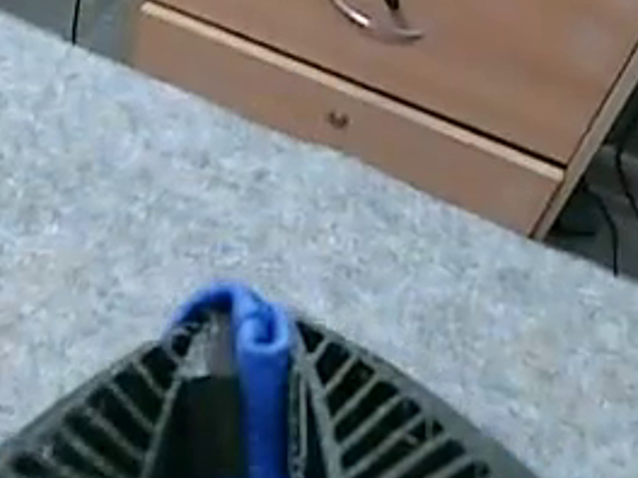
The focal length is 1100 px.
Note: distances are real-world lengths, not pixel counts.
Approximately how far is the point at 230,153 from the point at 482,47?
726 mm

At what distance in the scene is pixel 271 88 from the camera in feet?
3.786

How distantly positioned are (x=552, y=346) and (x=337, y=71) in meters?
0.795

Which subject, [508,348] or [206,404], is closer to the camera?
[206,404]

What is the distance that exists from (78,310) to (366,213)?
10.7 centimetres

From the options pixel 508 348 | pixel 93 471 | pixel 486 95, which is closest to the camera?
pixel 93 471

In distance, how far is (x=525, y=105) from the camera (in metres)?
1.110

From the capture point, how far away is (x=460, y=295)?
37.1cm

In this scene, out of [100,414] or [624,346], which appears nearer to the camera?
[100,414]

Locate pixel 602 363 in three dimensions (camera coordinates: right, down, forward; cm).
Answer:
(9.3, 4.0, 36.6)

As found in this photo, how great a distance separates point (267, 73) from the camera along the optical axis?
3.742 ft

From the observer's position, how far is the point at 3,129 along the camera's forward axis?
37.4 cm

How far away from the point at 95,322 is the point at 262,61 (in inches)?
32.52

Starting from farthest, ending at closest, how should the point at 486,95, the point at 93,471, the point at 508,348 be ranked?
the point at 486,95, the point at 508,348, the point at 93,471

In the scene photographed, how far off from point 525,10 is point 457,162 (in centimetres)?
20.0

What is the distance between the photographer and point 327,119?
1.171 metres

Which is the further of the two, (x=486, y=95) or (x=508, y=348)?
(x=486, y=95)

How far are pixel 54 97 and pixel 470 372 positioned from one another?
0.174m

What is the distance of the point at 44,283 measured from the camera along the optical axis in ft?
1.105

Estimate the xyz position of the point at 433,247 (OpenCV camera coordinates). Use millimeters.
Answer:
(40, 3, 382)

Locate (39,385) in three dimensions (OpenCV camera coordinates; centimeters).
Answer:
(-7.9, 4.1, 31.4)

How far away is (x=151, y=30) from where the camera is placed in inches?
44.52

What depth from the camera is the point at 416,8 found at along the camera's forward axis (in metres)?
1.058
